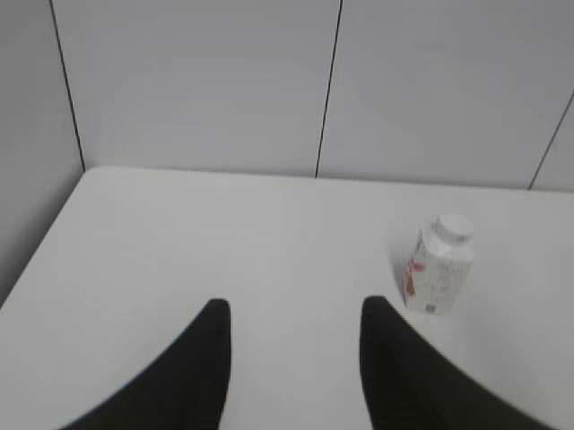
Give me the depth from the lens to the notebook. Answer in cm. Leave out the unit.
no notebook in this image
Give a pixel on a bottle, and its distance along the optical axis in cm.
(438, 277), 45.5 centimetres
